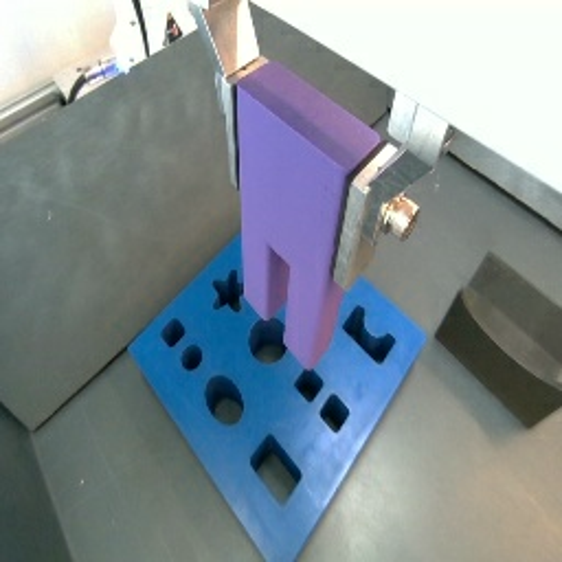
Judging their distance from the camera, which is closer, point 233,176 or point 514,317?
point 233,176

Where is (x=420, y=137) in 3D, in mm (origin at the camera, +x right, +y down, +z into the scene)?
(38, -29, 90)

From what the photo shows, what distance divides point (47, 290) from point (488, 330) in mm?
466

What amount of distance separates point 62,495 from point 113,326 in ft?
0.462

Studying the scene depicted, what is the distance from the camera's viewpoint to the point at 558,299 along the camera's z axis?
43.3 cm

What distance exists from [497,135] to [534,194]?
0.547 metres

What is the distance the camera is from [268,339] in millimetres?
406

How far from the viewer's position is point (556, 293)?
1.433ft

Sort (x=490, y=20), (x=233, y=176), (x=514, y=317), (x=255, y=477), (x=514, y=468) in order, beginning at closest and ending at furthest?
1. (x=490, y=20)
2. (x=233, y=176)
3. (x=255, y=477)
4. (x=514, y=468)
5. (x=514, y=317)

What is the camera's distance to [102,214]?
39.4cm

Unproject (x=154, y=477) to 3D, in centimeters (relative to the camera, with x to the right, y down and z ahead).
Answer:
(-12.5, 15.2, 35.6)

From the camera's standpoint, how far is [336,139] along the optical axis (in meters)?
0.116

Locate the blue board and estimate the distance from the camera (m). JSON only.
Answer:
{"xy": [242, 473], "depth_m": 0.307}

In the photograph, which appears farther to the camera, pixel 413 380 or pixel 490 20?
pixel 413 380

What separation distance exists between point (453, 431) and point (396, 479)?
77 mm

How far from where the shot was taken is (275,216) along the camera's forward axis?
0.481 feet

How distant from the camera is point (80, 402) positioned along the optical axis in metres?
0.394

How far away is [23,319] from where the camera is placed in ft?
1.164
